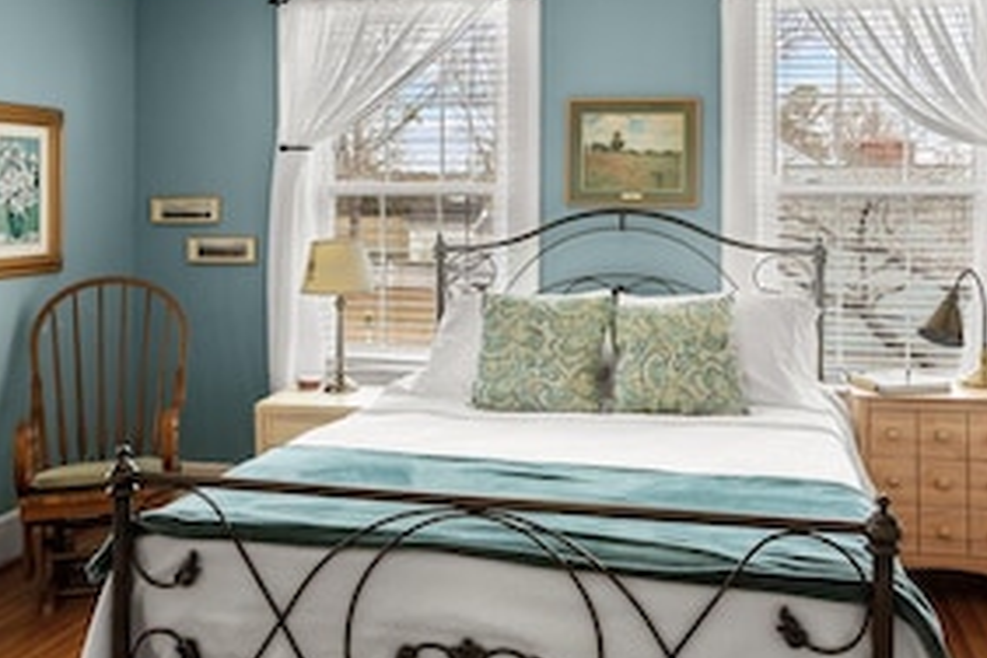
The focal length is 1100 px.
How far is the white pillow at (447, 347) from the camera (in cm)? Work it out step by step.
Edge pixels: (470, 291), (436, 401)
Actual size ≈ 41.2 cm
Apparent size = √((470 - 436)² + (401 - 291)²) = 115 px
Depth = focal length · actual size / apparent size = 1100 · 41.2 / 115 = 394.1 cm
